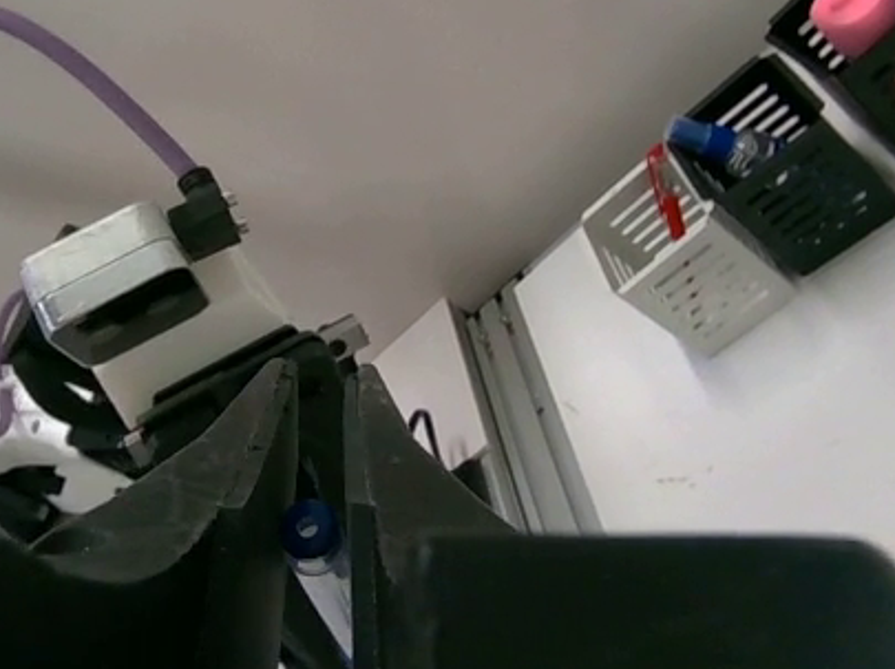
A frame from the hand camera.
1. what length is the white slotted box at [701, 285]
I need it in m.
Approximately 0.130 m.
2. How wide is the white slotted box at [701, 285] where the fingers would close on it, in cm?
7.8 cm or so.
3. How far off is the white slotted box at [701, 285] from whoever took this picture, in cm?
55.3 cm or so.
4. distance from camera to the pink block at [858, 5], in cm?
Estimated at 47.6 cm.
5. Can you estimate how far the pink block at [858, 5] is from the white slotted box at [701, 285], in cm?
It's about 18.4 cm.
